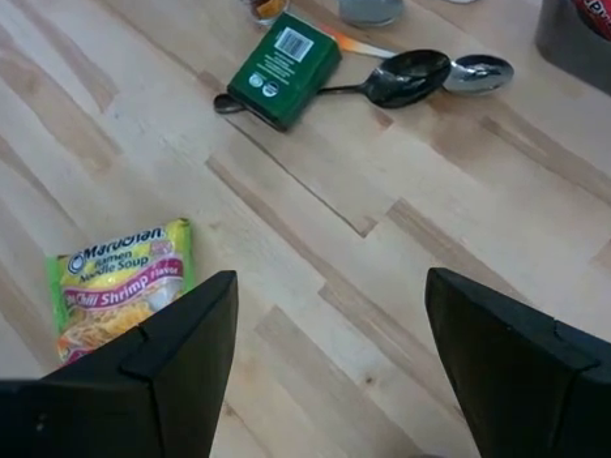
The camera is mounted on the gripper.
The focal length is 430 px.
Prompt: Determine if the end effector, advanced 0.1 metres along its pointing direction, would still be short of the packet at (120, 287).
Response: Yes

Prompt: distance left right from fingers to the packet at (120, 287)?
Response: Left: 15.5 centimetres

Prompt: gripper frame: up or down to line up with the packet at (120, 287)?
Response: Down

